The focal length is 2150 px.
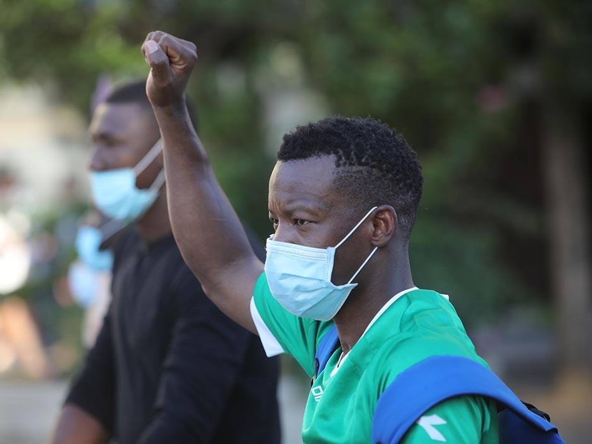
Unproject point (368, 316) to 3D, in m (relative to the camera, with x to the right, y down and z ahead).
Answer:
(0.15, 0.20, 4.59)

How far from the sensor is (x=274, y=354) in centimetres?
529

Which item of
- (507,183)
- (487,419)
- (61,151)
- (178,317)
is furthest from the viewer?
(61,151)

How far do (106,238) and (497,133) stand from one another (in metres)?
8.27

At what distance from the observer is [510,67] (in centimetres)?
1881

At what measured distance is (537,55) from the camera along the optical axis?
753 inches

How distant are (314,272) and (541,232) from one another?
57.6 feet

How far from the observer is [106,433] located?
23.8ft

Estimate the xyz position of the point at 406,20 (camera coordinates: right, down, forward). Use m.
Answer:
(0.82, -1.50, 16.00)

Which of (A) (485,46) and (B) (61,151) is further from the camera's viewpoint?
(B) (61,151)

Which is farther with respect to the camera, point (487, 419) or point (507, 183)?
point (507, 183)

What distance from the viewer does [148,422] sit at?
6.56m

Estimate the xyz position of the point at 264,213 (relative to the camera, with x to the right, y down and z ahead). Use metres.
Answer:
(-0.26, -0.07, 17.51)

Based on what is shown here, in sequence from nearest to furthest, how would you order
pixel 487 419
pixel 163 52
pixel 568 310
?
1. pixel 487 419
2. pixel 163 52
3. pixel 568 310

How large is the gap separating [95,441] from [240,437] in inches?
36.9

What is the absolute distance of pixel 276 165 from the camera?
15.6 feet

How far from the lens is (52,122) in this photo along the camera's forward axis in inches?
1521

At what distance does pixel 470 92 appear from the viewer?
1655 cm

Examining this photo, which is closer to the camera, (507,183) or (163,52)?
(163,52)

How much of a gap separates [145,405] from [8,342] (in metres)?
17.3

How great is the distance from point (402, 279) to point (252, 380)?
1925mm

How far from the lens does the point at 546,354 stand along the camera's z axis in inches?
886

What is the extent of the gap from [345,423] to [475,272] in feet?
45.2
